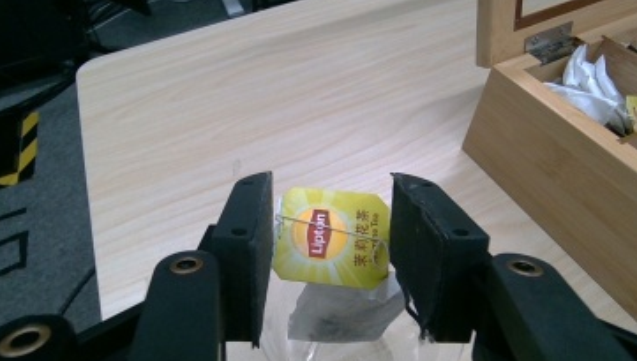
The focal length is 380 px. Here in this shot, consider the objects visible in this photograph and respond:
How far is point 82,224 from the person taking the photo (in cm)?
105.2

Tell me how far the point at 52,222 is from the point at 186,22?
107.0 cm

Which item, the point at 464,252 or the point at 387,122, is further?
the point at 387,122

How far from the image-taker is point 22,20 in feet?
4.230

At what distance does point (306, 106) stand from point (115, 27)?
1778 mm

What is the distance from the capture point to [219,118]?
1.091 ft

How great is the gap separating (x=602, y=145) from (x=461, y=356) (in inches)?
5.14

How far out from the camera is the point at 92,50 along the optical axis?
5.031 feet

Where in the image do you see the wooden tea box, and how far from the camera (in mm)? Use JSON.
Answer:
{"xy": [563, 161], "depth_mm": 221}

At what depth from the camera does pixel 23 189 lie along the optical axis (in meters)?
1.143

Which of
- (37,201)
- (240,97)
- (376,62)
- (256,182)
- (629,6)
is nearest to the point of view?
(256,182)

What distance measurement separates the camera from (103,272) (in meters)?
0.243

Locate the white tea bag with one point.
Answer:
(343,310)

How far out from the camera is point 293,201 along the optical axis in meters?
0.112

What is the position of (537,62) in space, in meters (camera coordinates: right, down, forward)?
(0.135, -0.073, 0.243)

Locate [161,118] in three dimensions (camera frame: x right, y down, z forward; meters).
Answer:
(-0.140, -0.055, 0.336)

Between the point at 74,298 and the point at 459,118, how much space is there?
39.20 inches

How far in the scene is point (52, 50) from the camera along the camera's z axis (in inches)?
54.86

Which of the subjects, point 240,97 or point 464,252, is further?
point 240,97
